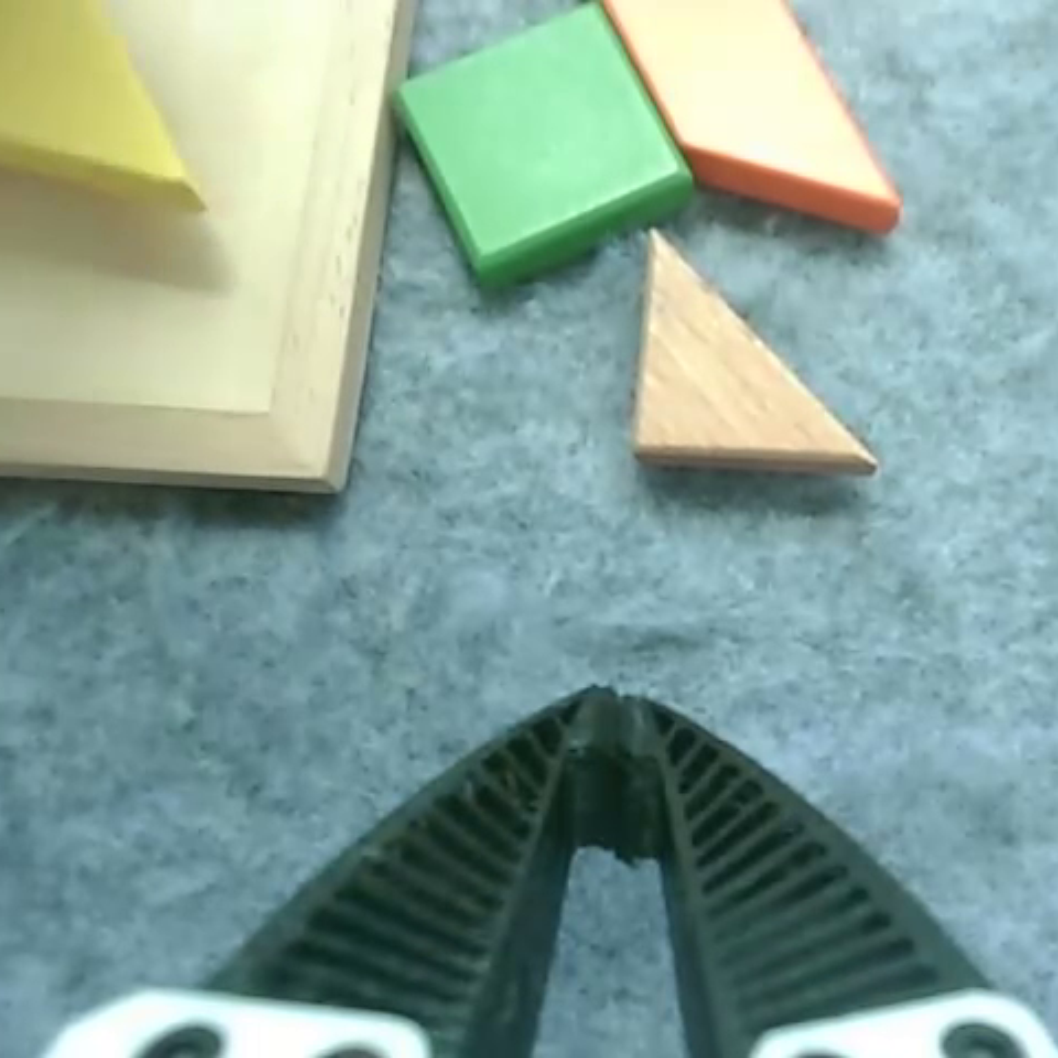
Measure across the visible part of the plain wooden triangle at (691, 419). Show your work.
Real span: about 2.4 cm
Endpoints: (648, 461), (767, 347)
Apparent span = sqrt((767 - 648)^2 + (461 - 347)^2) = 165 px
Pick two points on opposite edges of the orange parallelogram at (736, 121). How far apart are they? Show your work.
Real span: about 2.6 cm
Endpoints: (684, 153), (823, 71)
Apparent span = sqrt((823 - 684)^2 + (153 - 71)^2) = 161 px
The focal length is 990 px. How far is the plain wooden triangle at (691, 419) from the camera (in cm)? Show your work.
Distance from the camera = focal length * real span / apparent span = 990 * 2.4 / 165 = 14.4 cm
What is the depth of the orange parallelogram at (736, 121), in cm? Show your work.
Distance from the camera = focal length * real span / apparent span = 990 * 2.6 / 161 = 16.0 cm
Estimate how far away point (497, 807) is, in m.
0.10
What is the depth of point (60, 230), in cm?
15.7
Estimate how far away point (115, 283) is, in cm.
15.5
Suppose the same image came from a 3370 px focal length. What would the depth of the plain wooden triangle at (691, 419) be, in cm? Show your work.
Distance from the camera = focal length * real span / apparent span = 3370 * 2.4 / 165 = 49.0 cm
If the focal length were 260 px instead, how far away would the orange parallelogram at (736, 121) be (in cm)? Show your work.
Distance from the camera = focal length * real span / apparent span = 260 * 2.6 / 161 = 4.2 cm
